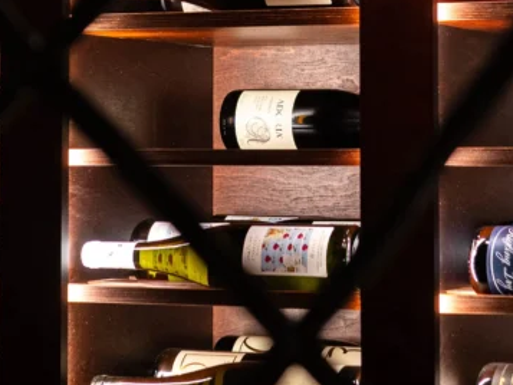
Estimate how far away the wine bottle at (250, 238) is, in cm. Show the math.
Edge pixels: (83, 243), (352, 257)
Real span ~ 38.1 cm
Span in the image = sqrt((352 - 83)**2 + (257 - 243)**2) = 269 px
Focal length ~ 1660 px
Distance from the camera = focal length * real span / span in the image = 1660 * 38.1 / 269 = 235.1 cm
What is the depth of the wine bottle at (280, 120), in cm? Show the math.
Edge pixels: (218, 120), (360, 120)
Real span ~ 20.6 cm
Span in the image = 360 - 218 = 142 px
Distance from the camera = focal length * real span / span in the image = 1660 * 20.6 / 142 = 240.8 cm
